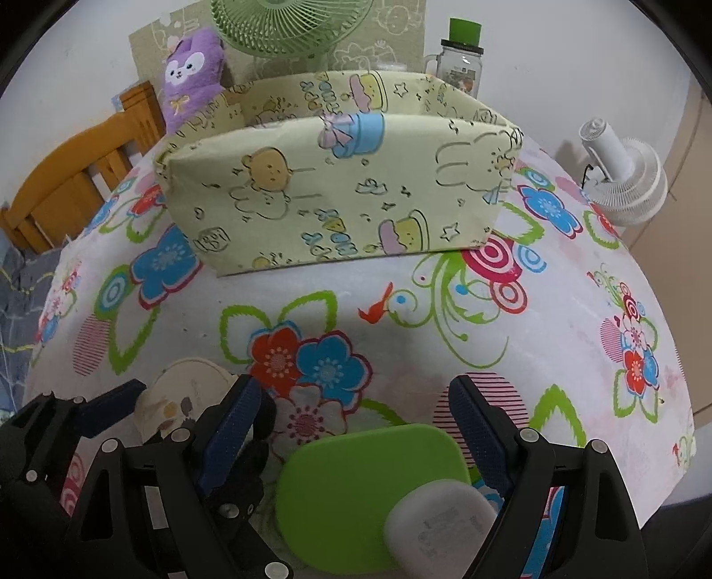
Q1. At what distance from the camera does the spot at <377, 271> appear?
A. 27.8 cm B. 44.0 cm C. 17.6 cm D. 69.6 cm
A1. C

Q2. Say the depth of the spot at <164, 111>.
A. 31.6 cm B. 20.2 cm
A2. A

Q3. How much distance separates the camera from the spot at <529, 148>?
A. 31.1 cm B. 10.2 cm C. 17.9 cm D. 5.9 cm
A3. A

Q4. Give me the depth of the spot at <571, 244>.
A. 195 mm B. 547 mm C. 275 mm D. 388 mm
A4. A

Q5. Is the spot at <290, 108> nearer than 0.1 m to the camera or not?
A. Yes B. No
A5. B

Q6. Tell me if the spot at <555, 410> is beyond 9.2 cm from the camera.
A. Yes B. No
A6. A

